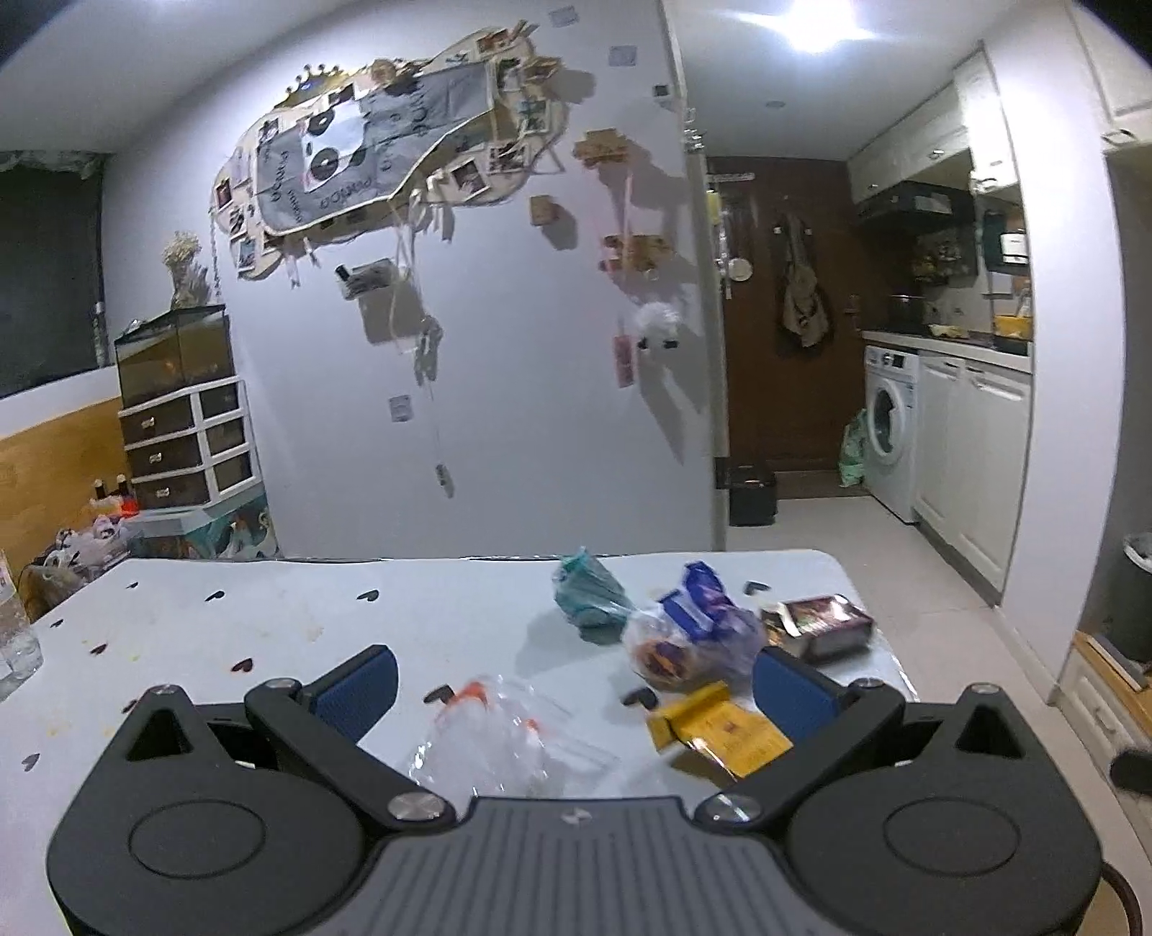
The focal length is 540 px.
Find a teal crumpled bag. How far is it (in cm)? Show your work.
Position in the image: (587, 591)
Edges: (566, 620), (616, 579)
Size in the image = sqrt((616 - 566)^2 + (620 - 579)^2) = 65 px
True size: about 5.8 cm
Distance = focal length * true size / size in the image = 540 * 5.8 / 65 = 48.2 cm
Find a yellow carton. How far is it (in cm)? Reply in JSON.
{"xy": [713, 728], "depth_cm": 30.7}
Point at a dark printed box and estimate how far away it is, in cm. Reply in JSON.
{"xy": [829, 623], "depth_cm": 39.7}
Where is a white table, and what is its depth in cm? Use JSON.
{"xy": [288, 634], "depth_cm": 52.7}
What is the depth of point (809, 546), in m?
2.277
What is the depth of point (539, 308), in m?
1.031
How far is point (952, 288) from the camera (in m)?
2.177
